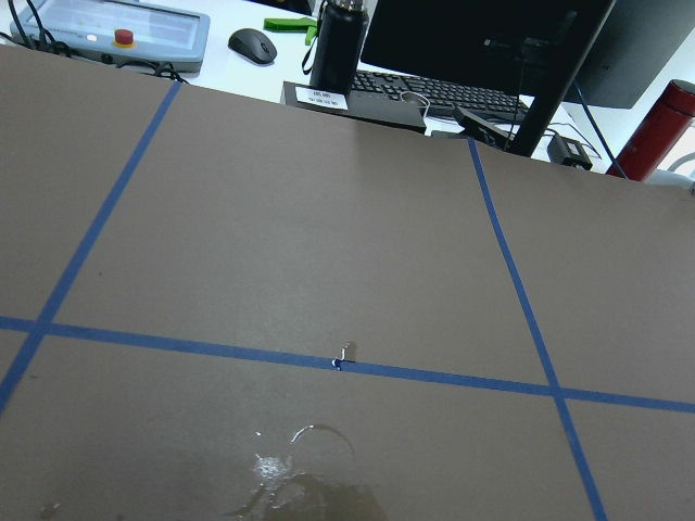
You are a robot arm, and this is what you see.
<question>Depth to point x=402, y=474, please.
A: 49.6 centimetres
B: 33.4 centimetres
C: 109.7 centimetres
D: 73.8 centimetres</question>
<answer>B</answer>
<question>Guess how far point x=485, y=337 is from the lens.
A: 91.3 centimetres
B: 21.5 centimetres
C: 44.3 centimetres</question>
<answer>C</answer>
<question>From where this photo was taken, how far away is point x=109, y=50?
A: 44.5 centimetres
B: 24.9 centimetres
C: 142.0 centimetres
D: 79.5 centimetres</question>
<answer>D</answer>
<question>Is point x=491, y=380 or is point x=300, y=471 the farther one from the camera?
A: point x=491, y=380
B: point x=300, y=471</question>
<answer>A</answer>
